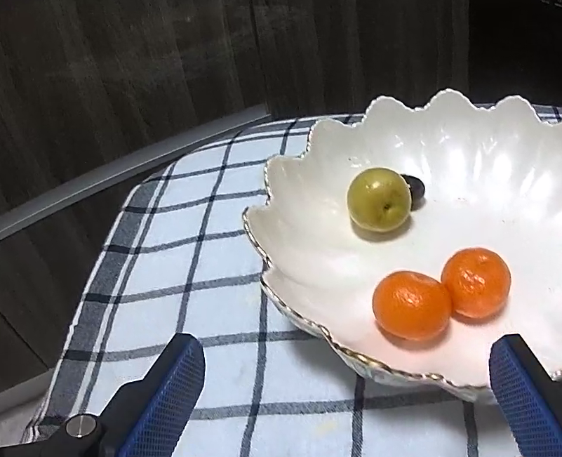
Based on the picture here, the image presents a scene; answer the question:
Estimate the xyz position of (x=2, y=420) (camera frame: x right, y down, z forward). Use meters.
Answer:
(-0.680, 0.443, 0.794)

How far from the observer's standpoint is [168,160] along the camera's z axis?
26.10 inches

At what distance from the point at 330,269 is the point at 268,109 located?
456 mm

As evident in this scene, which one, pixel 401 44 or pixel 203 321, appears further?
pixel 401 44

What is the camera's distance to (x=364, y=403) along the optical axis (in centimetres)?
22.9

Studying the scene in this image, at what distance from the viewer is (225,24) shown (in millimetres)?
584

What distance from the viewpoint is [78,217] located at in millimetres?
647

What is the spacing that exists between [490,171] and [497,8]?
46.6cm

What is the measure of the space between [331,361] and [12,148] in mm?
556

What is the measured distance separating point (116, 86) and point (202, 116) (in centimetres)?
14.6

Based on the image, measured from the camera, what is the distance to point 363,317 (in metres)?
0.262

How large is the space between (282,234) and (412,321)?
0.345 ft

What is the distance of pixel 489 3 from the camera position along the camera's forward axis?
0.619 m

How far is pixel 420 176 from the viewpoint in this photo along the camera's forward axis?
0.358 meters

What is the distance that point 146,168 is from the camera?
0.652 metres

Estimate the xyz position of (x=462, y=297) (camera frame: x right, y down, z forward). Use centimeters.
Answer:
(10.6, 4.2, 23.6)

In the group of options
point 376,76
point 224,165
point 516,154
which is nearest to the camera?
point 516,154

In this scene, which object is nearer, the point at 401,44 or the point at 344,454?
the point at 344,454

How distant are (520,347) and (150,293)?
0.284 m

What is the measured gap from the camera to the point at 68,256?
2.207 ft

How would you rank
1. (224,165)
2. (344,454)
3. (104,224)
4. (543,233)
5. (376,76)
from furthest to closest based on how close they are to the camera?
(376,76)
(104,224)
(224,165)
(543,233)
(344,454)

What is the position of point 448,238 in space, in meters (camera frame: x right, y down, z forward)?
(0.126, 0.008, 0.307)

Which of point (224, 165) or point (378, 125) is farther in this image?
point (224, 165)
